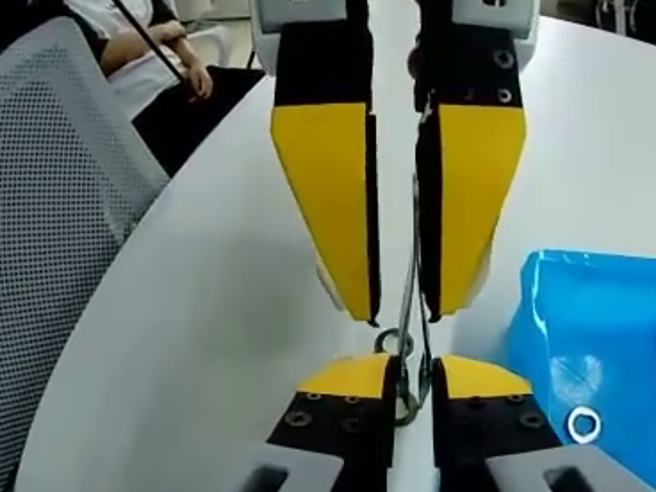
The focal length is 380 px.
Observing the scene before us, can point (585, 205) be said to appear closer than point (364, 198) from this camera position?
No

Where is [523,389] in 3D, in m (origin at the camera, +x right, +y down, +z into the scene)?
(0.046, 0.038, 0.081)

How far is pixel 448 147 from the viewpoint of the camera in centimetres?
7.5

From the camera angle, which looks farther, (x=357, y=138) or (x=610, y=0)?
(x=610, y=0)

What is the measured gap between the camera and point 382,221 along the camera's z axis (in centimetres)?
23.3

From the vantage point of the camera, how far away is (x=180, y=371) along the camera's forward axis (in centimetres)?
18.1

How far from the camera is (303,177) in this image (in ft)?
0.256

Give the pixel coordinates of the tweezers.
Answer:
[416, 261]

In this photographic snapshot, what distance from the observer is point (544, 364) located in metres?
0.109

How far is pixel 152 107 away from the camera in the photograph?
734 millimetres

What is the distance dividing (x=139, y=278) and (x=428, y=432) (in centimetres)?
18.6

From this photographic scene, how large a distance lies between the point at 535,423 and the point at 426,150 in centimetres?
6.8

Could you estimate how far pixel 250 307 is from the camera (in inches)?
8.01

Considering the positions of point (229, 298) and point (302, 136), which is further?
point (229, 298)

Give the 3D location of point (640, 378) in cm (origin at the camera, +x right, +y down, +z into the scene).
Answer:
(15.3, 7.8, 13.7)

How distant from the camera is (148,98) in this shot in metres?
0.738

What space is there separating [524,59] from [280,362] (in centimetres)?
16.5

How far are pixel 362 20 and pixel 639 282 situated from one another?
0.549 ft
